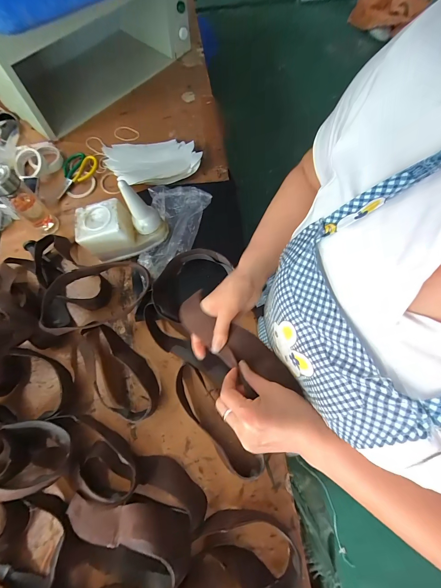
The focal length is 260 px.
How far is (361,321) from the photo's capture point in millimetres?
209

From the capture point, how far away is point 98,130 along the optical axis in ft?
2.91

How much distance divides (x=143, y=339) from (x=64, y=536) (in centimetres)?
39.1

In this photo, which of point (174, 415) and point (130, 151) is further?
point (130, 151)

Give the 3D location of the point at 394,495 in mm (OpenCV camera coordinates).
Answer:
(177, 204, 268)

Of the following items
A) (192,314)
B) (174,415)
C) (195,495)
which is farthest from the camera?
(174,415)

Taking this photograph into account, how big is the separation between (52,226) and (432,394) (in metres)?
0.89

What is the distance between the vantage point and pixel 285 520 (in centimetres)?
54.2

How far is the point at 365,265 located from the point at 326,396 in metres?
0.13

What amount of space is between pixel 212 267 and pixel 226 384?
1.521 feet

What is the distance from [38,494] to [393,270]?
27.30 inches

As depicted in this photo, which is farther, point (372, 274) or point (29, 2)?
point (29, 2)

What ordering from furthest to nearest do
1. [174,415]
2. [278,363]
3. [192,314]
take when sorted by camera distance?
1. [174,415]
2. [192,314]
3. [278,363]

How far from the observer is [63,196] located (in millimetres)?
798

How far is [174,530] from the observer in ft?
1.56

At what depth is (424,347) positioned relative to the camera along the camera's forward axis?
18.1 centimetres

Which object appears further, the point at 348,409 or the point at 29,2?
the point at 29,2

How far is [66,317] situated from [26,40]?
63.7cm

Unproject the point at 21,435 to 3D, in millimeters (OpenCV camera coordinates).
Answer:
(-405, 287, 535)

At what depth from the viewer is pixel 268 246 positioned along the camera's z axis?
382 mm

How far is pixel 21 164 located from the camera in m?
0.82

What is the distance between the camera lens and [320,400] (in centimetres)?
26.0

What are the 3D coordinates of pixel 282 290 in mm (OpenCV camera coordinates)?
(65, -4, 276)
